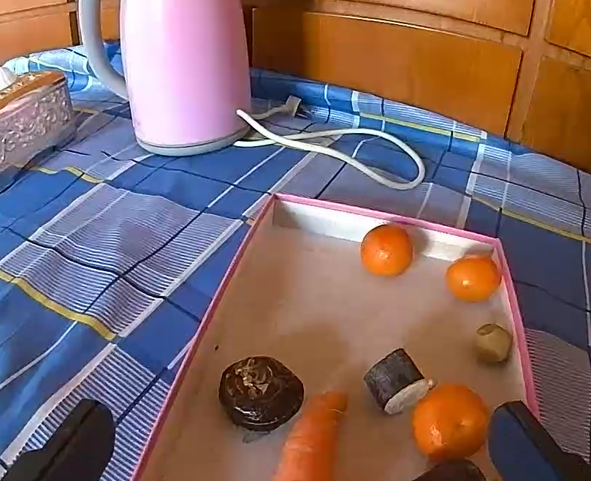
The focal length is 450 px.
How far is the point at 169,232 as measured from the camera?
0.37 meters

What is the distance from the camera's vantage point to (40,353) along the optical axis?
0.826 ft

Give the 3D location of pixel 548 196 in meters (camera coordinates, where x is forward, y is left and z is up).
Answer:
(0.434, -0.276, 0.052)

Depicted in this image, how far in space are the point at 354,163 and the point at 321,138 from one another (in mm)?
126

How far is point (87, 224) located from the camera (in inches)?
14.90

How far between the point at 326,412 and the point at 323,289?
112 millimetres

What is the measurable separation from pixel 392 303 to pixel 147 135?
339 millimetres

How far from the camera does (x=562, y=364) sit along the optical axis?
0.27 meters

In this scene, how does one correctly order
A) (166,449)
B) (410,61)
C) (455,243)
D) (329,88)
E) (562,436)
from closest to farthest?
(166,449), (562,436), (455,243), (410,61), (329,88)

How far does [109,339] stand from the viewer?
268mm

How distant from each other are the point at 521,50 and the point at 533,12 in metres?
0.05

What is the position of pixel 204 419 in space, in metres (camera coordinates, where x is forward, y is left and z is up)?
(0.223, 0.049, -0.095)

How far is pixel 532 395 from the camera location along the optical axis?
215mm

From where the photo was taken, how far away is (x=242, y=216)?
0.39 metres

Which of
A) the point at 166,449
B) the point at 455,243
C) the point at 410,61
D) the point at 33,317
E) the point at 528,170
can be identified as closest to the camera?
the point at 166,449

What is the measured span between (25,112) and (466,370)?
523 mm

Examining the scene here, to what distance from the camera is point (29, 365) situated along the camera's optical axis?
241 mm

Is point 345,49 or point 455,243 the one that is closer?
point 455,243

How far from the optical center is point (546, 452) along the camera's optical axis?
7.7 centimetres

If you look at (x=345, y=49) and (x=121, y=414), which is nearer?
(x=121, y=414)

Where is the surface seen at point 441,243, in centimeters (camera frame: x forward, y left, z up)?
(34.4, -11.6, -0.2)

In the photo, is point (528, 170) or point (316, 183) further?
point (528, 170)

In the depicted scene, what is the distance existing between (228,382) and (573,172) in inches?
18.94
